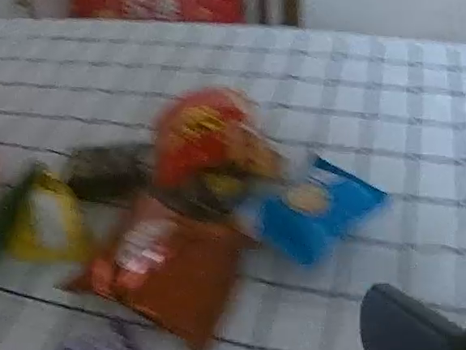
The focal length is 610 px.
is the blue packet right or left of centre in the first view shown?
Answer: Right.
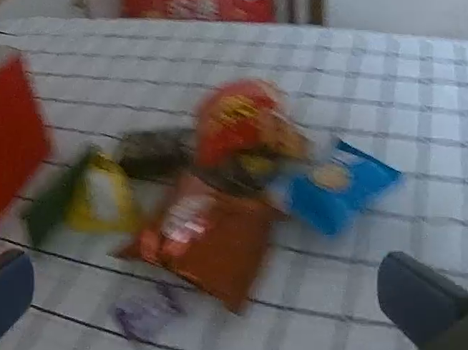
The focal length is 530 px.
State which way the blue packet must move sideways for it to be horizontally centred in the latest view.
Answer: Left.
